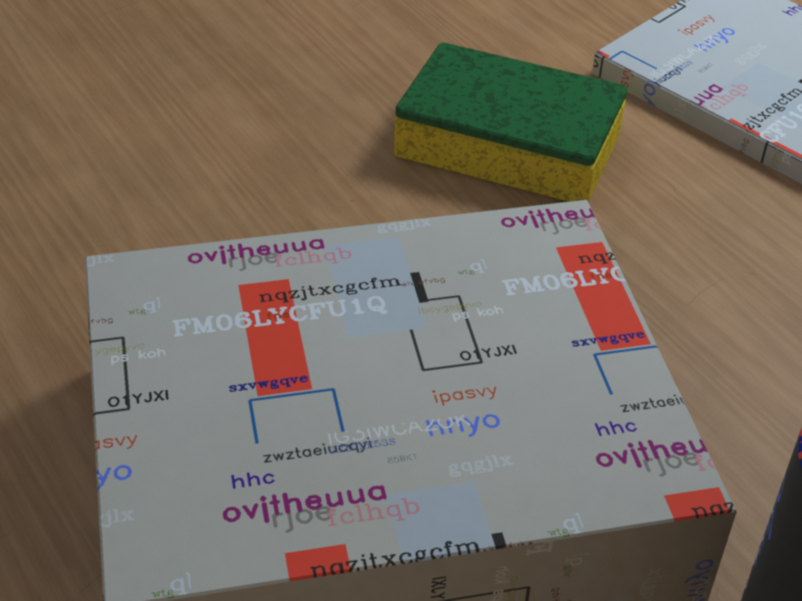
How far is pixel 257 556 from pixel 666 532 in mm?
134

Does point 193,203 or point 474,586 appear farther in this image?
point 193,203

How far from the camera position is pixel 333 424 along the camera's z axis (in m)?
0.46

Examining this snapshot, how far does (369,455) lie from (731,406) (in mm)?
181

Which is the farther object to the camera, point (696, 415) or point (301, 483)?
point (696, 415)

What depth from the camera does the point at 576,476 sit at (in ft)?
1.48

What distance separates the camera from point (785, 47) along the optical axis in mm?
734

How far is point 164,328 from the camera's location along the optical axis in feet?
1.63

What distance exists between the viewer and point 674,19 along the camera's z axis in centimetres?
75.1

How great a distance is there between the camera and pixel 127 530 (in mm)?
429

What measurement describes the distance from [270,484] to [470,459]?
6.8 centimetres

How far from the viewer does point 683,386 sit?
566 millimetres

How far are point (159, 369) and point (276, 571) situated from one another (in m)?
0.10

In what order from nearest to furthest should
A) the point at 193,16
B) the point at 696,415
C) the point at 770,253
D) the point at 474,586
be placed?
the point at 474,586 → the point at 696,415 → the point at 770,253 → the point at 193,16

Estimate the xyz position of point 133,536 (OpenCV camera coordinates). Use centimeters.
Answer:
(-8.5, 7.5, 42.7)

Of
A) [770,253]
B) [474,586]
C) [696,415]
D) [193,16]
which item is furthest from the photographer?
[193,16]

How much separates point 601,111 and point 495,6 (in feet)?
0.51

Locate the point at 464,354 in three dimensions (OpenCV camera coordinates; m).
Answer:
(0.023, 0.020, 0.490)

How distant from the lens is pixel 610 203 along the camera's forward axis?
0.65 meters

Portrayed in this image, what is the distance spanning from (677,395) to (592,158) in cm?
18.2

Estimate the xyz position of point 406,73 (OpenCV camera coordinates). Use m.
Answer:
(0.003, -0.124, 0.730)

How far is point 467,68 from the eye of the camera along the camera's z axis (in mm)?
680

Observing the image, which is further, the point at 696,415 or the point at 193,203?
the point at 193,203
